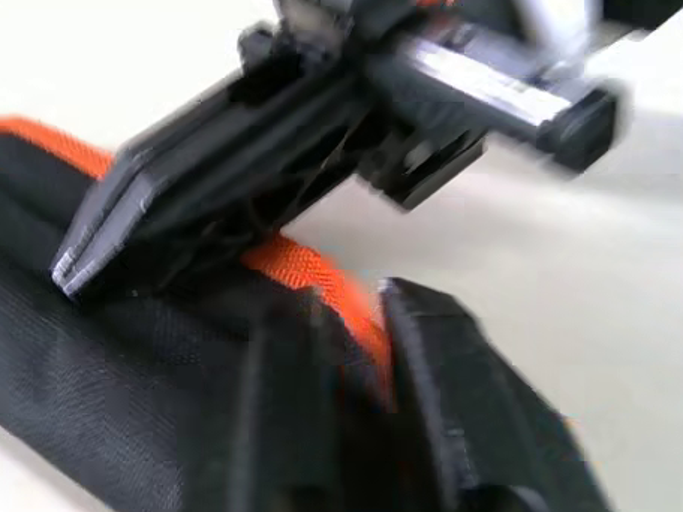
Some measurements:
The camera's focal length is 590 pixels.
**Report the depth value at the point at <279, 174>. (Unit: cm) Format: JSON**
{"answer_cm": 11.9}

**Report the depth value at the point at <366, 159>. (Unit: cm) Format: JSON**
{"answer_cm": 14.0}

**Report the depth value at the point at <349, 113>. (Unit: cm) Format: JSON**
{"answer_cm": 12.5}

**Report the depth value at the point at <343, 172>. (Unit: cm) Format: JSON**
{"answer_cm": 13.8}

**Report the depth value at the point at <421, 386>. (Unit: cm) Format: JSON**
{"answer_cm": 6.8}

